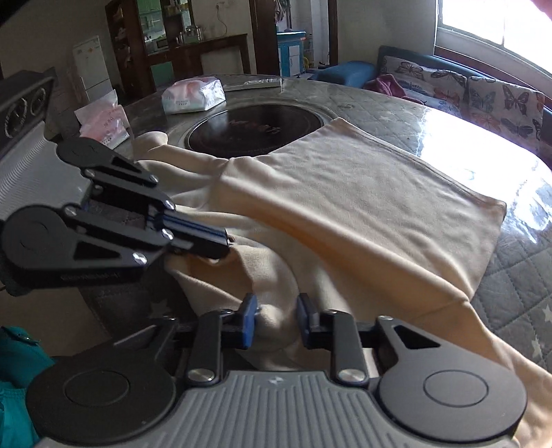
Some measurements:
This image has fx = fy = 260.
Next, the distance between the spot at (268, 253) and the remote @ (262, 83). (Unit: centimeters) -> Approximately 58 centimeters.
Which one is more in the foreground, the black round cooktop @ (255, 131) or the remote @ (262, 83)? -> The black round cooktop is the nearer one.
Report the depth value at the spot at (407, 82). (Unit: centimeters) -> It's 130 centimeters away.
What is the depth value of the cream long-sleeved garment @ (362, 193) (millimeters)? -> Looks like 259 millimeters.
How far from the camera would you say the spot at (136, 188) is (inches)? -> It's roughly 6 inches from the lens.
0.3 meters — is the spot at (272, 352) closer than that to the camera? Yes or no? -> Yes
